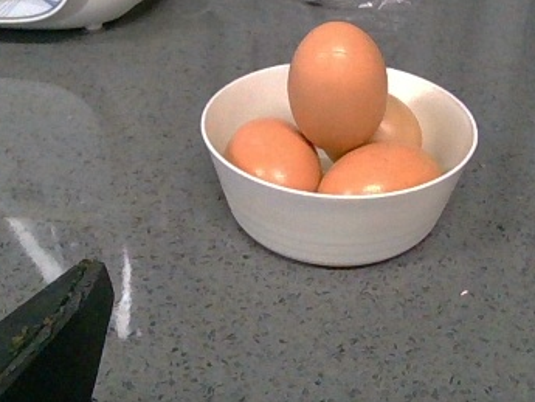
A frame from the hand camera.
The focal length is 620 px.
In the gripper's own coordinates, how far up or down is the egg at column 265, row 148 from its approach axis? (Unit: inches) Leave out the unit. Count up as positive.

-2.5

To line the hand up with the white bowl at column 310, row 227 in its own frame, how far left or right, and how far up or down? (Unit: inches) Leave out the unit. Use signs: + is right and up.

[-0.2, -2.9]

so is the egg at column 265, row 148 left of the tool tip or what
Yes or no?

Yes.

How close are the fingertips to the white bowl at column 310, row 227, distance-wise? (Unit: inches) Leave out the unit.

5.2

